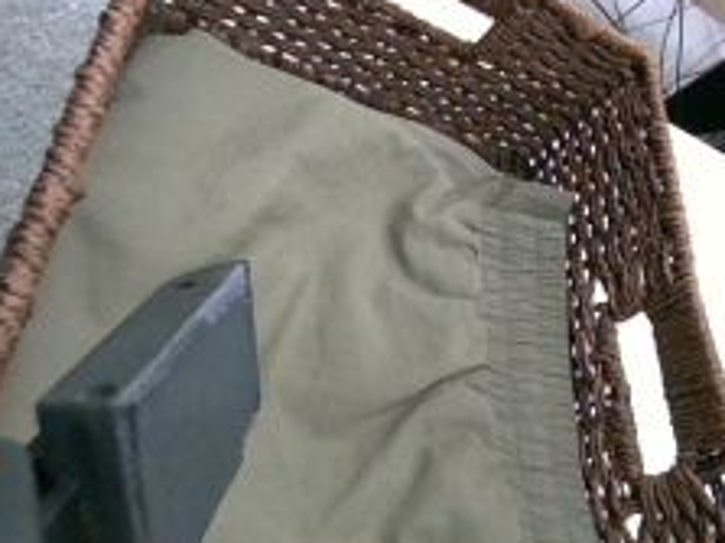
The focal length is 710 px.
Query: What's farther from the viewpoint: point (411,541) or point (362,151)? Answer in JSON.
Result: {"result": "point (362,151)"}
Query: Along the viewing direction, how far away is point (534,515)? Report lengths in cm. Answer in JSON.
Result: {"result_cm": 29.8}
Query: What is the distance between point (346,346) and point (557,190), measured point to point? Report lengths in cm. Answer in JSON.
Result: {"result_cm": 16.0}
